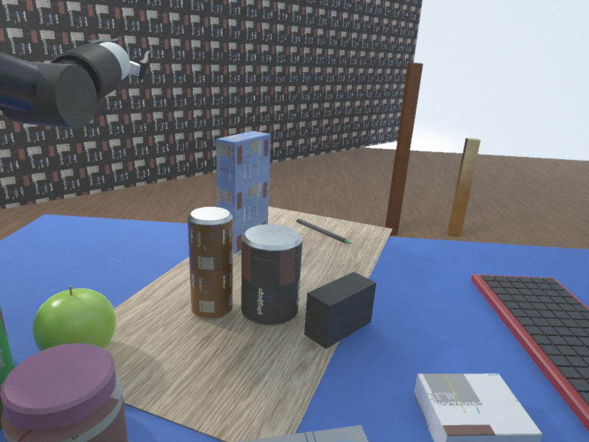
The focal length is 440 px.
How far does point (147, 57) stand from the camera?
74.4 centimetres

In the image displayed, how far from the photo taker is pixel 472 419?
1.257ft

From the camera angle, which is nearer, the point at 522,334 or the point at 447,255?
the point at 522,334

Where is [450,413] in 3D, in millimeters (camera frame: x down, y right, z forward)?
(171, 139, 388)

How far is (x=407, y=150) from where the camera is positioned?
241.7cm

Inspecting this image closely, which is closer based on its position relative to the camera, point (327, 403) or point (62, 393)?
point (62, 393)

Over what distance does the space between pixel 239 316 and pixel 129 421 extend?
189mm

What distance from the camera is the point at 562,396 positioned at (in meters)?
0.450

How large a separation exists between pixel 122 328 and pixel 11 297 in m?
0.178

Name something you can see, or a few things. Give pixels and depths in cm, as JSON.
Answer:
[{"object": "pen", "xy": [322, 231], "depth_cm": 82.1}, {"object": "can", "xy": [270, 274], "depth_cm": 50.9}, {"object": "block", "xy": [339, 309], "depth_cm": 49.8}]

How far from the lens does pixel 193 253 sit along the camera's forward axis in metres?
0.516

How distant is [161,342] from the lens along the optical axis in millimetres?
500

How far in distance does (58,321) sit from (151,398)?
0.386 feet

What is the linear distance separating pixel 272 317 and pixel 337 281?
91 mm

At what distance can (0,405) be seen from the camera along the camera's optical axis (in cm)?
37.6

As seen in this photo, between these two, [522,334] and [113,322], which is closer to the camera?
[113,322]

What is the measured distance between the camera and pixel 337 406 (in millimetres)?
427

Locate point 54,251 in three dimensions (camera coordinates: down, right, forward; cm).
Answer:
(4.9, -38.7, 70.4)
